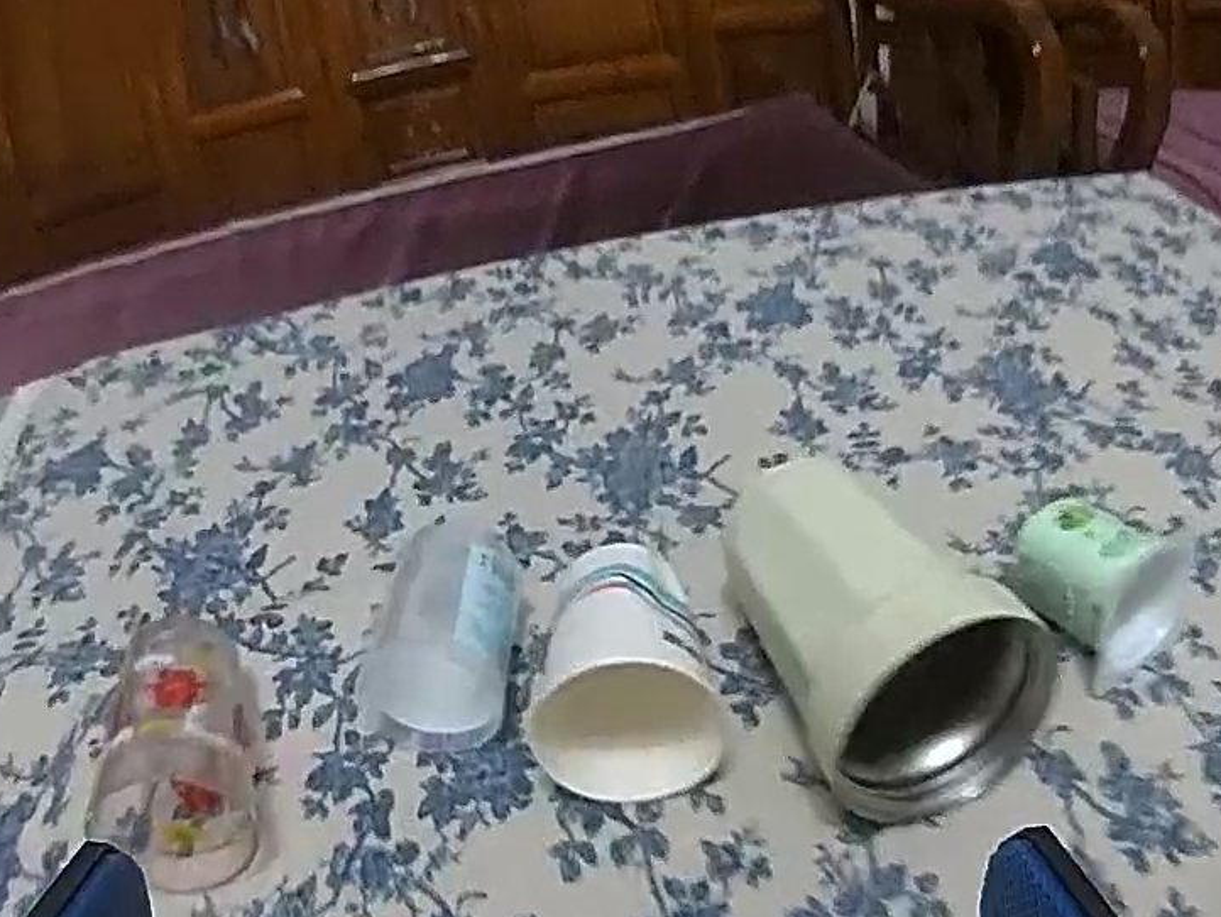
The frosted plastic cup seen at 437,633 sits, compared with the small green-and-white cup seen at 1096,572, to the left in the photo.
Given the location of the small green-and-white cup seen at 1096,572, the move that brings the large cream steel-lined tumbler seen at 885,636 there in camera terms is 0.107 metres right, 0.019 metres up and 0.053 metres forward.
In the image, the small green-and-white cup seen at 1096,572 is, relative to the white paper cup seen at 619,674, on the right.
